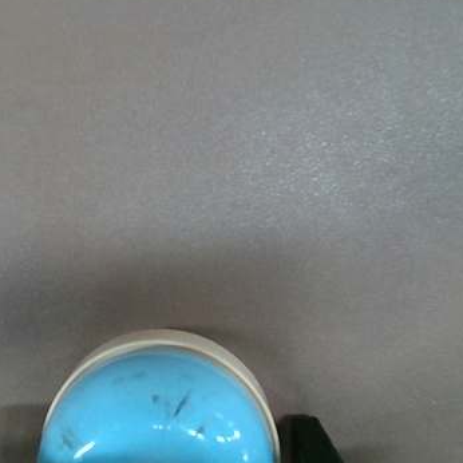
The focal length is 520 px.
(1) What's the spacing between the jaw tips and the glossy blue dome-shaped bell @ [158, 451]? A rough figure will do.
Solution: Approximately 2 inches
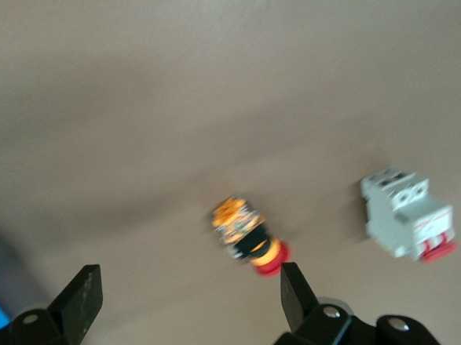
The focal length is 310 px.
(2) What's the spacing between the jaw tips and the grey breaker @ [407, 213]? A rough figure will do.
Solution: Approximately 8 inches
